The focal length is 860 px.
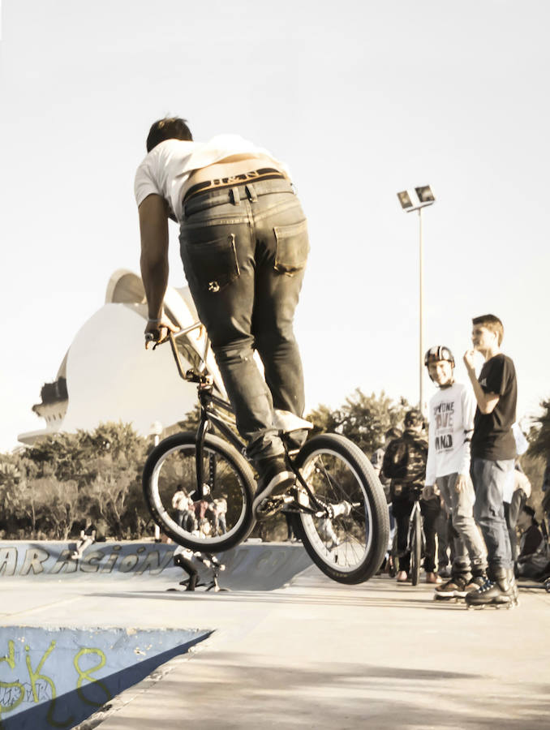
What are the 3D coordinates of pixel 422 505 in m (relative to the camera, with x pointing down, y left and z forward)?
(1.92, -2.01, 11.74)

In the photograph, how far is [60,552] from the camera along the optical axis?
27.6m

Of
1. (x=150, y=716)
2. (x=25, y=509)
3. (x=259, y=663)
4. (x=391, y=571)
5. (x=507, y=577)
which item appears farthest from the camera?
(x=25, y=509)

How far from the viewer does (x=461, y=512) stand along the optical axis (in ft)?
30.8

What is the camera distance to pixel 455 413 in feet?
18.7

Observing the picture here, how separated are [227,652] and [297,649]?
0.60 metres

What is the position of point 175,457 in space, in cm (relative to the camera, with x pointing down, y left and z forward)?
(43, 47, 405)

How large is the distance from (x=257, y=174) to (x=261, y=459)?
2.71 feet

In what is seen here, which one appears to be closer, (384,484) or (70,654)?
(70,654)

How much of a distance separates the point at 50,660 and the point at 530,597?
6.06 m

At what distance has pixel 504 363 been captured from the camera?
6332 mm

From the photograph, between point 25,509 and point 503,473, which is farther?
point 25,509

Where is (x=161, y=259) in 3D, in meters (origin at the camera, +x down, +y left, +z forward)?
(-0.30, 0.32, 2.45)

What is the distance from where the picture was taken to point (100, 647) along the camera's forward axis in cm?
1000

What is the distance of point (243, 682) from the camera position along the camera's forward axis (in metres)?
6.22

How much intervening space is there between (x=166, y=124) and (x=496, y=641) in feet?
20.6

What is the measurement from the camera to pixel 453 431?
20.2 feet

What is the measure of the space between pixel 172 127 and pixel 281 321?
2.49 ft

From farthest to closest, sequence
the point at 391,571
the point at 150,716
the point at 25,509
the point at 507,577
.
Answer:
1. the point at 25,509
2. the point at 391,571
3. the point at 507,577
4. the point at 150,716

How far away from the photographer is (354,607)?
33.8 ft

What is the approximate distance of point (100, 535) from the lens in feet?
121

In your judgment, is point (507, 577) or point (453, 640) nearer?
point (453, 640)

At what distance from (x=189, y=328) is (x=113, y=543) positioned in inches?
1032
